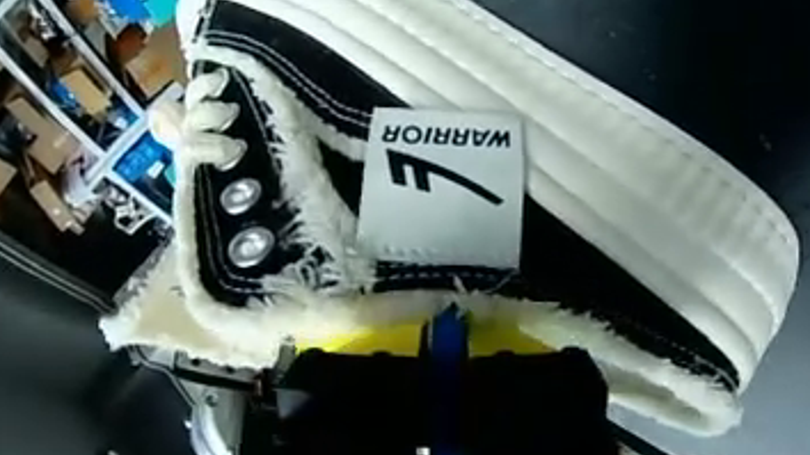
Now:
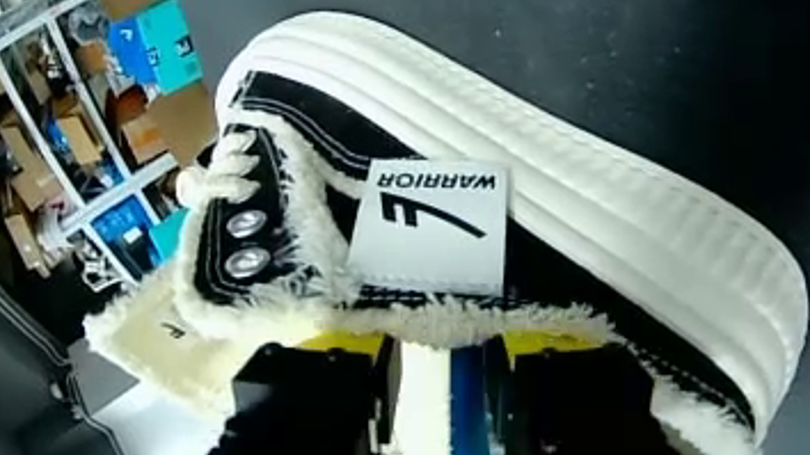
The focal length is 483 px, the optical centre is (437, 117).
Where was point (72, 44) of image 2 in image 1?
[60, 1]
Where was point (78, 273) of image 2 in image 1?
[110, 220]
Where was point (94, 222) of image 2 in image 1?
[116, 167]
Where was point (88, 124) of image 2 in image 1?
[91, 73]
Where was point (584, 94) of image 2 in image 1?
[573, 6]
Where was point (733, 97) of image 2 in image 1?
[752, 13]
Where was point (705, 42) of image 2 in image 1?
out of view
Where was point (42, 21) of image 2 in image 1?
out of view
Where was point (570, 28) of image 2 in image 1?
out of view
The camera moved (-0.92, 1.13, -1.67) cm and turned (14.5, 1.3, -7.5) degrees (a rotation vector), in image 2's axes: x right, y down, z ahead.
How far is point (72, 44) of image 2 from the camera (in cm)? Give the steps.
Same point in image 1: (60, 1)
Lens distortion: too large to triangulate
Estimated depth ≈ 189.8 cm
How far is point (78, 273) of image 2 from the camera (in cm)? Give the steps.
Same point in image 1: (110, 220)
Lens distortion: too large to triangulate
Estimated depth ≈ 257.8 cm
